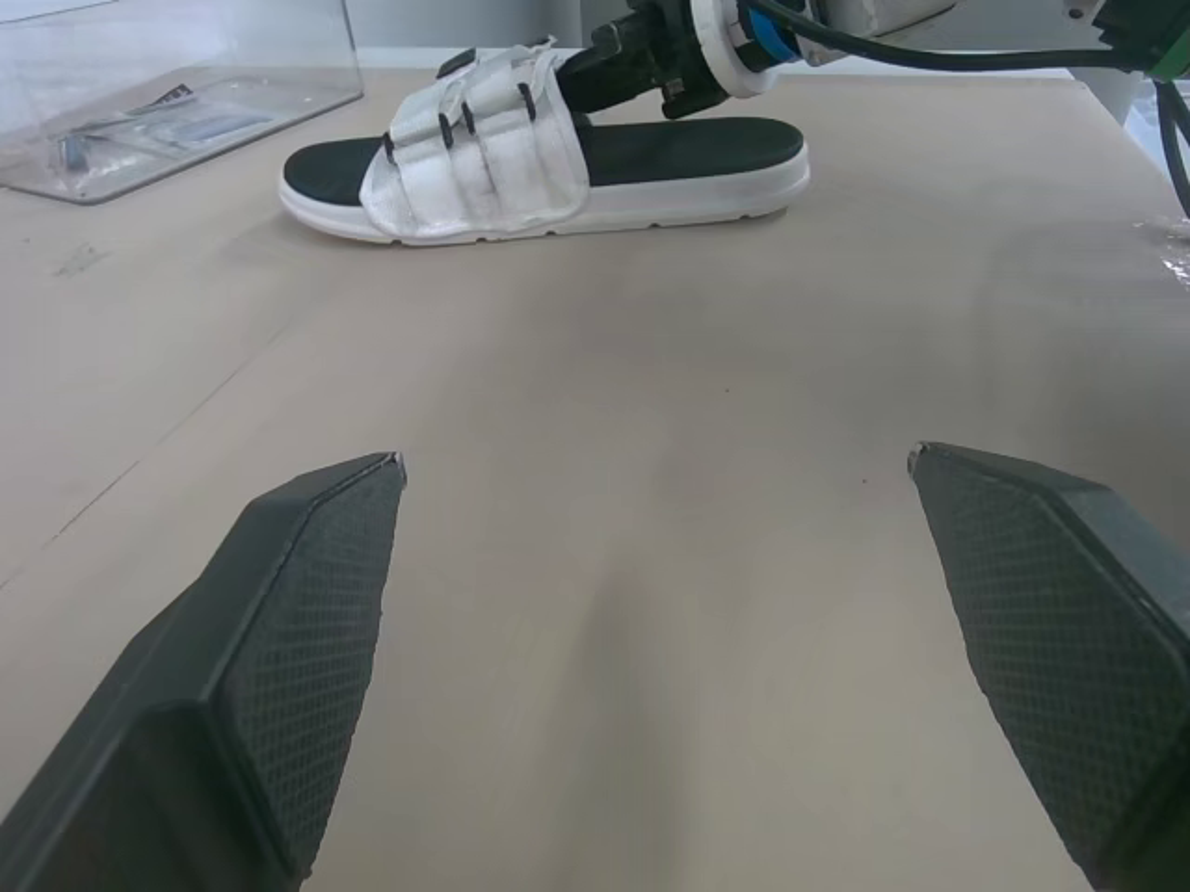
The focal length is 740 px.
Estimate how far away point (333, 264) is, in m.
0.369
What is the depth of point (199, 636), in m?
0.059
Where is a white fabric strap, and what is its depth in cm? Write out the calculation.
Location: (486, 158)
Edges: (365, 179), (574, 124)
Span in the image = sqrt((574 - 365)**2 + (179 - 124)**2) = 216 px
Actual span ~ 10.2 cm
Distance = focal length * actual span / span in the image = 740 * 10.2 / 216 = 34.9 cm
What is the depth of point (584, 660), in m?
0.175
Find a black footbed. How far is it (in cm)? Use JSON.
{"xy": [763, 149], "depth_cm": 36.4}
